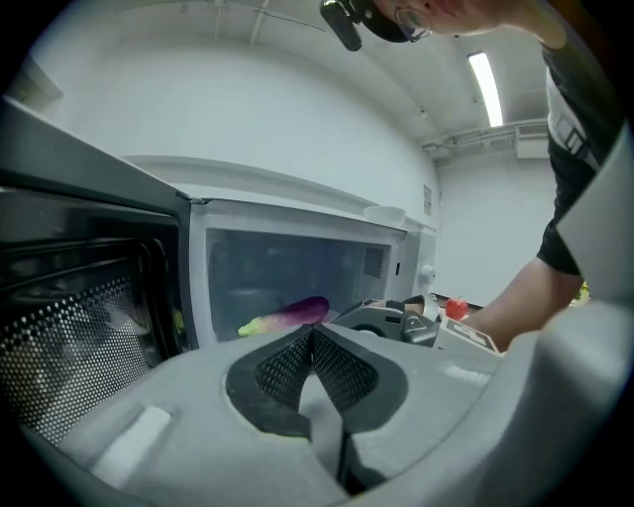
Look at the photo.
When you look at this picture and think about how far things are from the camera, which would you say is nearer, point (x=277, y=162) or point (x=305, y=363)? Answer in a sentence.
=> The nearer one is point (x=305, y=363).
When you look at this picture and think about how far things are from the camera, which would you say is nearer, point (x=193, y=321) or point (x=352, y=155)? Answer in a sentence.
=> The nearer one is point (x=193, y=321).
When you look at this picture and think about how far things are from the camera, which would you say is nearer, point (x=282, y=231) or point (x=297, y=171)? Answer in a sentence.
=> The nearer one is point (x=282, y=231).
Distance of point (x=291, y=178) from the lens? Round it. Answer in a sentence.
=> Point (x=291, y=178) sits about 1.19 m away.
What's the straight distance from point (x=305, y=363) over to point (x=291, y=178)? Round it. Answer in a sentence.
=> I'd say 1.32 m.
